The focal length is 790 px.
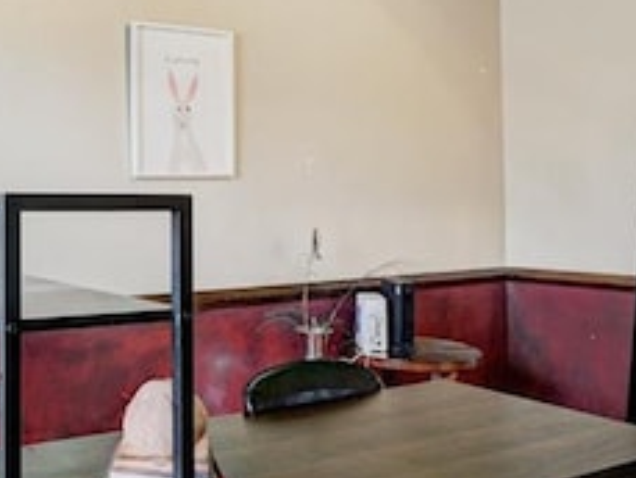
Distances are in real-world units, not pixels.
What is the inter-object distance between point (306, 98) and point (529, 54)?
1.35 m

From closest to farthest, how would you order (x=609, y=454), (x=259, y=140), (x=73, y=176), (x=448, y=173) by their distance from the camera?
(x=609, y=454)
(x=73, y=176)
(x=259, y=140)
(x=448, y=173)

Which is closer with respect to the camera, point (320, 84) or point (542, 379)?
point (320, 84)

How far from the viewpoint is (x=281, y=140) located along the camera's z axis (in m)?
3.24

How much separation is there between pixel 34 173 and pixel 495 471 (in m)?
1.65

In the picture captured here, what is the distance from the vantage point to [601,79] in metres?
3.94

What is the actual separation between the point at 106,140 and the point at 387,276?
4.86 feet

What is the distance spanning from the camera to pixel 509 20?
422 cm

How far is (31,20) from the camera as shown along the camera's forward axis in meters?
2.45

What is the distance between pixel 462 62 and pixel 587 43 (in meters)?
0.52

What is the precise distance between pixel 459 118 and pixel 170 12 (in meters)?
1.68

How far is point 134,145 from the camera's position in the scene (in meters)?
2.73

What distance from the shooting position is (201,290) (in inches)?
117

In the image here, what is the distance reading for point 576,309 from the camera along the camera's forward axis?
3.98m

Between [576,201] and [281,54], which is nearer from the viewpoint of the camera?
[281,54]

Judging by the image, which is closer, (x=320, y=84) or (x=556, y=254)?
(x=320, y=84)

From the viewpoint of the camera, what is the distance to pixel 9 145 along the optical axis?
240 centimetres

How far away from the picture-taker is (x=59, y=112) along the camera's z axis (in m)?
2.53

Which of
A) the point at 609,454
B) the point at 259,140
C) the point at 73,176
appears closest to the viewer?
the point at 609,454

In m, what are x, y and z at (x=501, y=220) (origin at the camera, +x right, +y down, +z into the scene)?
(0.83, -0.10, 4.22)

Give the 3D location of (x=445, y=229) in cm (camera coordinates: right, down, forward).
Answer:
(54, -5, 394)

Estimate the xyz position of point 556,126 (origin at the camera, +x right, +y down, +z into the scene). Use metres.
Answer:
(1.05, -0.53, 4.08)

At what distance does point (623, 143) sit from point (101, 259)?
2.41 meters
